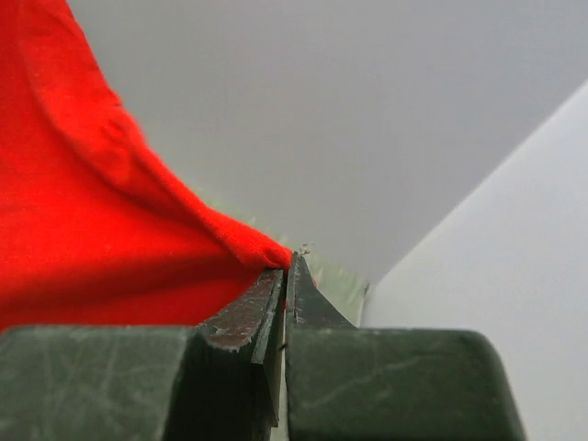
The z-distance from the camera to the spot at [220, 27] is 67.3 cm.
The z-distance from the camera to the spot at [309, 99] is 71.4 cm.
From the look of it, the spot at [189, 18] is 67.8 cm from the camera.
The camera sees the spot at [130, 410] at a depth of 2.9 cm.
